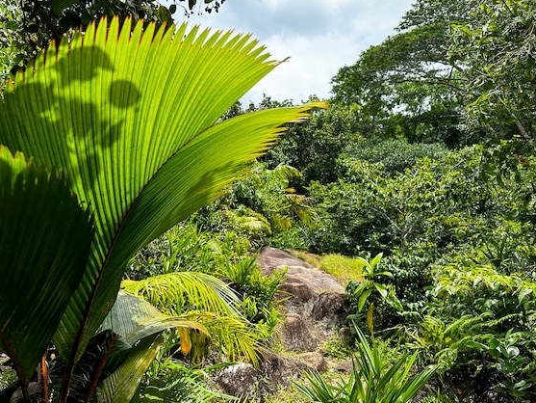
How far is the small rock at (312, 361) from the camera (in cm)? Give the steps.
Edge pixels: (299, 354), (327, 368)
Physical size ≈ 39.9 cm
Apparent size = √((327 - 299)² + (368 - 354)²) = 31 px
Focal length ≈ 370 px
Distance = focal length × physical size / apparent size = 370 × 39.9 / 31 = 476.2 cm
